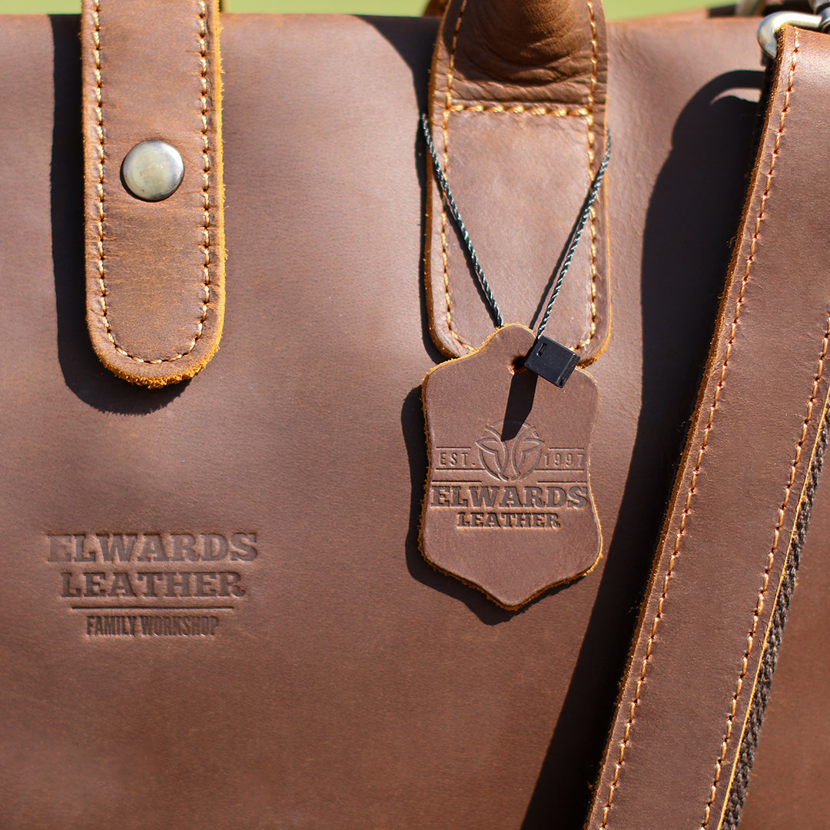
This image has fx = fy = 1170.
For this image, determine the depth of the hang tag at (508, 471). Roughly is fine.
That's 10 inches.
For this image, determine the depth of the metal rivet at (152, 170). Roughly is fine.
That's 9 inches.
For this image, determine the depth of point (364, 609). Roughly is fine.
That's 10 inches.
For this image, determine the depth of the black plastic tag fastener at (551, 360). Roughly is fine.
That's 10 inches.
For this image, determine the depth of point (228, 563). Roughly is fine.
That's 10 inches.
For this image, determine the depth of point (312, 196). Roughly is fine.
That's 10 inches.
